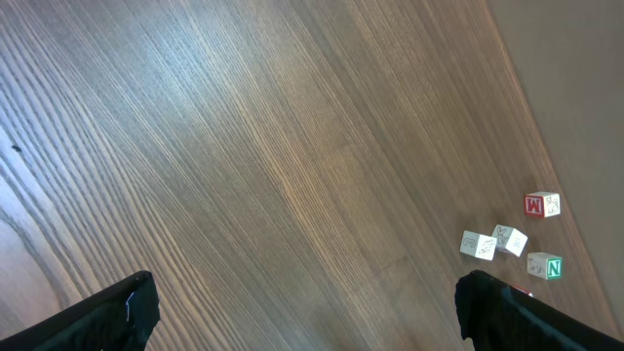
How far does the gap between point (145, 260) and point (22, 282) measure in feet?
0.34

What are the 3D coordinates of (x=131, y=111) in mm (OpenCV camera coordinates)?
(-183, -65, 315)

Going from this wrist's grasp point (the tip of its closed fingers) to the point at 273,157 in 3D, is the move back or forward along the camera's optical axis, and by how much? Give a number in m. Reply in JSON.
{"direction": "forward", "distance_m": 0.262}

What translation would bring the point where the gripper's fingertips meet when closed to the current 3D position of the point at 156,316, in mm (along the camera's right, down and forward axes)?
(-47, 9, 1)

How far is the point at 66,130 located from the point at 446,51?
45.1 cm

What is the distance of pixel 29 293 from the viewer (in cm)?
29.3

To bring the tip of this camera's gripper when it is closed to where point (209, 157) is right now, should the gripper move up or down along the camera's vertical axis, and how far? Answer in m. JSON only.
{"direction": "up", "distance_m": 0.054}

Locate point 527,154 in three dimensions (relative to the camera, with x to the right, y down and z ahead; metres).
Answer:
(0.321, -0.033, 0.470)

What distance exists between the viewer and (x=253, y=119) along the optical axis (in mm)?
351

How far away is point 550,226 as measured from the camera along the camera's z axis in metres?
0.49

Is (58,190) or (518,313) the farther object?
(58,190)

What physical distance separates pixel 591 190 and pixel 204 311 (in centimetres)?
55.2

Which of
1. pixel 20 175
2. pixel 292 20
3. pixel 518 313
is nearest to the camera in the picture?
pixel 518 313

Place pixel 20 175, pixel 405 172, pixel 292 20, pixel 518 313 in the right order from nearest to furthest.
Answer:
pixel 518 313, pixel 20 175, pixel 292 20, pixel 405 172

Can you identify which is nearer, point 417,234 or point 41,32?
point 41,32

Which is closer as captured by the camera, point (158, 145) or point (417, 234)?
point (158, 145)

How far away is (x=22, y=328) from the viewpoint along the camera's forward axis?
0.29 meters

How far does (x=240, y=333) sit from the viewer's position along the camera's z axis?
0.35m

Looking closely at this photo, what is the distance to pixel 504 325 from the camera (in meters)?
0.08

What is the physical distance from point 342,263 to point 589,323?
1.505 feet

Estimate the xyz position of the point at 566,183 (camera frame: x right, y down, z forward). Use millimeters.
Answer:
(393, 11, 485)

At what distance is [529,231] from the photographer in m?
0.47

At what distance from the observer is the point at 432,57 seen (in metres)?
0.42

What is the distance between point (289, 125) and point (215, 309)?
218mm

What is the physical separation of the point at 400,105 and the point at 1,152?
16.45 inches

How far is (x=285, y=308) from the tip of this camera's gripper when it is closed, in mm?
295

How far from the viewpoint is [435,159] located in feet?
1.38
